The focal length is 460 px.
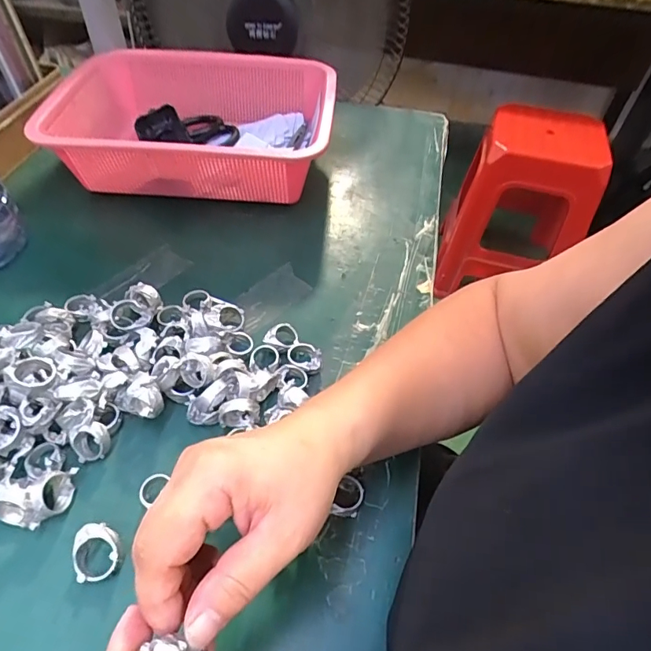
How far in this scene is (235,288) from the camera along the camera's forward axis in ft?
1.43

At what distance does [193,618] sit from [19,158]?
1.821ft

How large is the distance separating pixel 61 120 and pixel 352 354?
0.39 m

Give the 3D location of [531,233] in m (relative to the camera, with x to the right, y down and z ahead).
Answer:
(0.718, -0.320, 1.608)

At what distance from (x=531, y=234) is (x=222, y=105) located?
1.32 meters

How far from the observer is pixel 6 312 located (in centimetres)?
42.0

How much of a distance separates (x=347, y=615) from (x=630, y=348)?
0.21 meters

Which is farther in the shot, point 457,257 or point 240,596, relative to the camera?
point 457,257

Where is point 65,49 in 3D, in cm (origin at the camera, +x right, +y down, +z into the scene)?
(-91.8, -97.7, 162.7)

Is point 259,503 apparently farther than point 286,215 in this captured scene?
No

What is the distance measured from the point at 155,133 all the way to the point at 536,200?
1182 millimetres

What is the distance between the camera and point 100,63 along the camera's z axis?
1.739 feet

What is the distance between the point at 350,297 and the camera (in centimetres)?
43.6

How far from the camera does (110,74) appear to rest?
1.788 ft

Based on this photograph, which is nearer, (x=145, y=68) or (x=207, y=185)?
(x=207, y=185)

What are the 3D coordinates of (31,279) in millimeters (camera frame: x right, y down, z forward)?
(-285, -44, 445)

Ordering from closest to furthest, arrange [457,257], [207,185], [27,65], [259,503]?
[259,503] → [207,185] → [27,65] → [457,257]

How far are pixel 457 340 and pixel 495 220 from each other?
1.30 metres

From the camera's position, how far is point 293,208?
0.51 metres

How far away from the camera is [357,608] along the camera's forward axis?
273 mm

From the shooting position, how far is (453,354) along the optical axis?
12.25 inches

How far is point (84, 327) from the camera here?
0.40 meters

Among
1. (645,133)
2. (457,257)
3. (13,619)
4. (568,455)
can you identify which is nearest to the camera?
(568,455)
